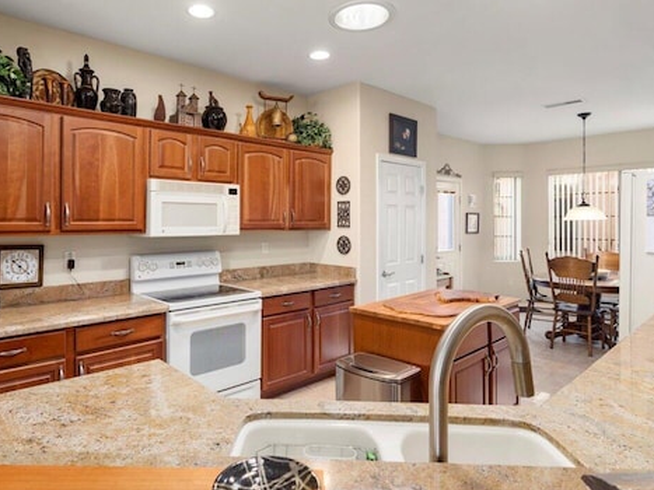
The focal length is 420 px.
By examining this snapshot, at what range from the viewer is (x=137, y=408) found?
1039 mm

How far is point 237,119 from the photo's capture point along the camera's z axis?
3.78 m

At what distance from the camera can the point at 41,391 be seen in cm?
111

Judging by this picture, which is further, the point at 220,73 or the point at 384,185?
the point at 384,185

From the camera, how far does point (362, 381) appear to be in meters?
2.17

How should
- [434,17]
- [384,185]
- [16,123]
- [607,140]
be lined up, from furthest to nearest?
1. [607,140]
2. [384,185]
3. [434,17]
4. [16,123]

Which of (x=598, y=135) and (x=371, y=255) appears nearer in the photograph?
(x=371, y=255)

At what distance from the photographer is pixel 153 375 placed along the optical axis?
4.16ft

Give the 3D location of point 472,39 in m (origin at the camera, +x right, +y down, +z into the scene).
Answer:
(1.02, -1.47, 3.11)

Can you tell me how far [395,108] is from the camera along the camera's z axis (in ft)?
14.3

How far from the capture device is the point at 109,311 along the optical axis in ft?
7.95

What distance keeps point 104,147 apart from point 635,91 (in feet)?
16.0

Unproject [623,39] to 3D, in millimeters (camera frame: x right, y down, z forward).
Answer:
(2086, -1462, 3208)

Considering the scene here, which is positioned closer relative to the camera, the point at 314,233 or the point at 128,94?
the point at 128,94

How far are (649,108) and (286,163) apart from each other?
422cm

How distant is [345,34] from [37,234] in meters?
2.39

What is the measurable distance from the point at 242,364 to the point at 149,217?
4.12 ft

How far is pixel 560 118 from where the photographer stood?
5495 millimetres

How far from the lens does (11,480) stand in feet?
1.96

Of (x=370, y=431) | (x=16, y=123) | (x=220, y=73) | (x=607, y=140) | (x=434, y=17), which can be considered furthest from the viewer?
(x=607, y=140)

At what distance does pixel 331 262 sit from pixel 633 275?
7.57 feet

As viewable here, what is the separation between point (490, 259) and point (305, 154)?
462 cm

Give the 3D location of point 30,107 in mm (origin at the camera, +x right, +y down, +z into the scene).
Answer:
(-1744, -810, 2298)
